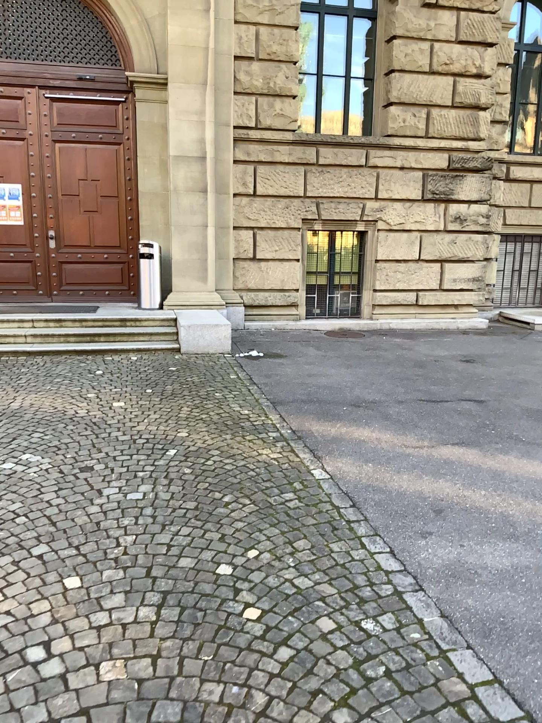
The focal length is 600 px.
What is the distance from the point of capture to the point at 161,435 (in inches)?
187

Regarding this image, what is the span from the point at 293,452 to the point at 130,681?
2.39 m

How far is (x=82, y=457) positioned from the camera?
4273 millimetres

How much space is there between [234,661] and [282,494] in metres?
1.51

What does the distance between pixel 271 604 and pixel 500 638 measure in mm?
972

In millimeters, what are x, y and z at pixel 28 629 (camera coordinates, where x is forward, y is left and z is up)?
(2504, 1008, -1152)

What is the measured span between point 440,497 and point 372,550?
32.7 inches

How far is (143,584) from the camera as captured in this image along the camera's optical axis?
2.82 metres

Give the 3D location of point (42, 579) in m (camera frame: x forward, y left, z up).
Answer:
(2.85, 1.08, -1.07)

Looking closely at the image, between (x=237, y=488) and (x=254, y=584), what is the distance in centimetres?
106

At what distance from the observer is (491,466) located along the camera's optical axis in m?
4.27

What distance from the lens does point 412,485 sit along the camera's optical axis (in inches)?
155

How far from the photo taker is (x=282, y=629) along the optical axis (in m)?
2.52

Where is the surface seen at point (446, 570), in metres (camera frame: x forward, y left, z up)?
(2.97, -0.87, -1.07)

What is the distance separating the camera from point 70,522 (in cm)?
338

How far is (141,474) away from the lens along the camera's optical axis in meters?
4.03

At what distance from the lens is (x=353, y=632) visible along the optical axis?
2510 millimetres
